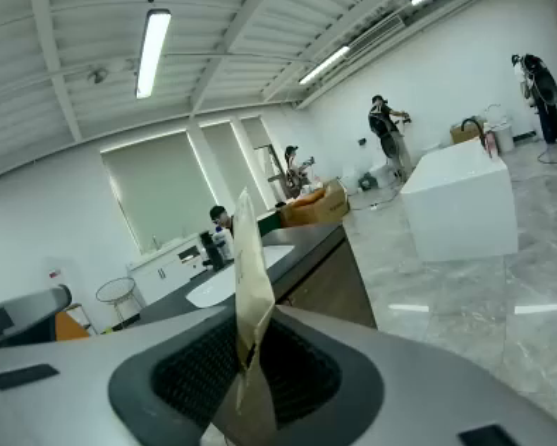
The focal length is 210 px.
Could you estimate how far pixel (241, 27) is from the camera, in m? 1.81 metres.
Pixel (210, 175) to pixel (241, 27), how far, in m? 2.48 metres.
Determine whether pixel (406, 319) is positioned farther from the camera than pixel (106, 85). No.
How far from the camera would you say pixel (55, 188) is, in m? 2.07 metres.
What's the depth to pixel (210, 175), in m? 3.71 metres.
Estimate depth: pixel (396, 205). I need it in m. 2.96 metres.
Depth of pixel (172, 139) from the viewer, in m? 3.35 metres.
